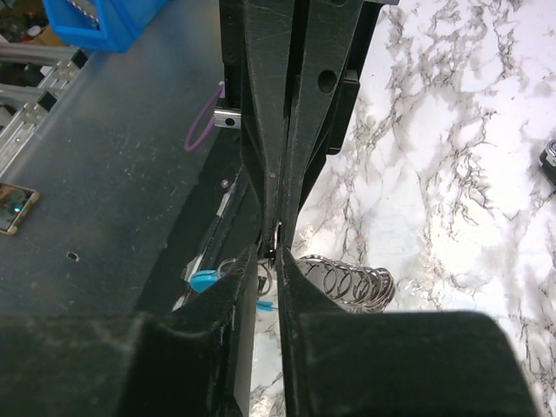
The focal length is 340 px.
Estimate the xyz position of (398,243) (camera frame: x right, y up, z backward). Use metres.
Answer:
(0.139, -0.039, -0.400)

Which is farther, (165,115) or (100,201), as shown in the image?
(165,115)

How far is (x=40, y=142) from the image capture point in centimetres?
62.4

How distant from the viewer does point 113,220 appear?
0.50 metres

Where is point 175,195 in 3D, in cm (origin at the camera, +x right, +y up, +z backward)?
(-15.3, 2.2, -50.0)

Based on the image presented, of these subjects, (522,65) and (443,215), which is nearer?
(443,215)

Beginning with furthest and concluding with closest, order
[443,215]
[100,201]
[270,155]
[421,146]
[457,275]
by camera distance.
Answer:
[100,201]
[421,146]
[443,215]
[457,275]
[270,155]

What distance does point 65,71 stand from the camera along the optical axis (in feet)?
2.30

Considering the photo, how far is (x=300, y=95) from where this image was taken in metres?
0.15

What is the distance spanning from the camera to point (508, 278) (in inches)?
14.08

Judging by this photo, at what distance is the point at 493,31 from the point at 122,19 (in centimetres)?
65.4

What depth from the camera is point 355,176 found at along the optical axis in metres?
0.45

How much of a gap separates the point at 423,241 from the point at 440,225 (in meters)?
0.03

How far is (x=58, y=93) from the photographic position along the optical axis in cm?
67.9

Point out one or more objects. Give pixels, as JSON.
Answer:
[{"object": "coil", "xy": [347, 280]}]

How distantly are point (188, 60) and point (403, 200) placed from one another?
1.541 feet

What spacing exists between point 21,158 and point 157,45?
33.3 centimetres

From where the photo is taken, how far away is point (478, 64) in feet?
1.61
